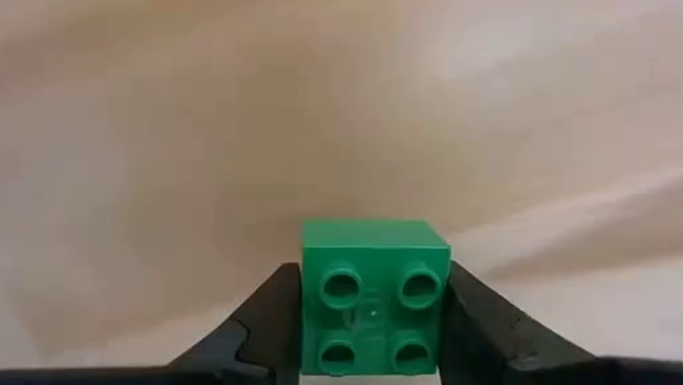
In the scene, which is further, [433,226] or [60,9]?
[433,226]

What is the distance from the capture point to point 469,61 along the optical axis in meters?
0.124

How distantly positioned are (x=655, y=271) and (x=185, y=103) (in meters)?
0.160

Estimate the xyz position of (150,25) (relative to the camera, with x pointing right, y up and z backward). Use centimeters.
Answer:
(-4.9, 4.3, -11.0)

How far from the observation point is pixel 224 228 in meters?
0.125

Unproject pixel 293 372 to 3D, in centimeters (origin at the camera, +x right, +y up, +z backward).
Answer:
(-1.0, -3.6, -8.4)

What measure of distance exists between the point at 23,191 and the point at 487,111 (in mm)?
134

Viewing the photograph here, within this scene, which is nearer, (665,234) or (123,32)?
(123,32)

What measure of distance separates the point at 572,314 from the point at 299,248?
96 mm

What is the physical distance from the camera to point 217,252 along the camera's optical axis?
126 millimetres

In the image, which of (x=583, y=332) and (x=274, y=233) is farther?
(x=583, y=332)

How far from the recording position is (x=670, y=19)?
5.08 inches

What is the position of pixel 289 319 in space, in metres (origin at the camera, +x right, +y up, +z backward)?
(-0.010, -0.023, -0.077)

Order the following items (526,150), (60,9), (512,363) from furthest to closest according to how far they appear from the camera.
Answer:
(526,150)
(60,9)
(512,363)

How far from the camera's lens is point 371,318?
91mm

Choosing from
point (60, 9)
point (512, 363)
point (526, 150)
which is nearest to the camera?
point (512, 363)

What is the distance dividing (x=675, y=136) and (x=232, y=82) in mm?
135

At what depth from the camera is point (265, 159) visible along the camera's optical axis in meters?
0.123

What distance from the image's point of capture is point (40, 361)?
12.7 cm

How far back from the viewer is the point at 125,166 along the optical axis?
0.118 m

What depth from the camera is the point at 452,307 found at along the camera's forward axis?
0.276 feet

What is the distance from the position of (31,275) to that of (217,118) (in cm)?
7.3

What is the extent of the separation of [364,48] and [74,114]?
80mm
